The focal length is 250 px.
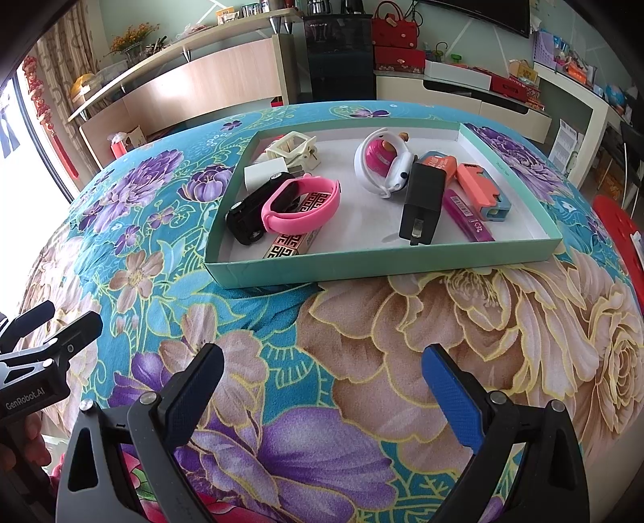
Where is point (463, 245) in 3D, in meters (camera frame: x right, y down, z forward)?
(0.091, -0.020, 0.139)

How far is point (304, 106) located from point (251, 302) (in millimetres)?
394

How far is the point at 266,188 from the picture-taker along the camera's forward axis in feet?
0.620

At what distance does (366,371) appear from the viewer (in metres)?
0.131

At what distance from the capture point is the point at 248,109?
1343mm

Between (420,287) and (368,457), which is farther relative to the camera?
(420,287)

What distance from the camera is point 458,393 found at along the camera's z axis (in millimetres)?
72

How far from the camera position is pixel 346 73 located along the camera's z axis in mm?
916

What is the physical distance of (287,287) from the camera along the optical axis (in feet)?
0.562

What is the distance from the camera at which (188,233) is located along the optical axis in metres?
0.218

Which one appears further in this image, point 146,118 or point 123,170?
point 146,118

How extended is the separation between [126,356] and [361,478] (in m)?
0.188

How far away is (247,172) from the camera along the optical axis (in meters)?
0.218

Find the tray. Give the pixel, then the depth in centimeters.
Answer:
(382, 265), 15.5 centimeters

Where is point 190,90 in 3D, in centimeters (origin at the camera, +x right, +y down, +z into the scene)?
(-81.0, -115.3, 104.0)

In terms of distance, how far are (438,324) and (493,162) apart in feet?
0.730

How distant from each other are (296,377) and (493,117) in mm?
1717

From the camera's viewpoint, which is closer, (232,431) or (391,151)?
(232,431)
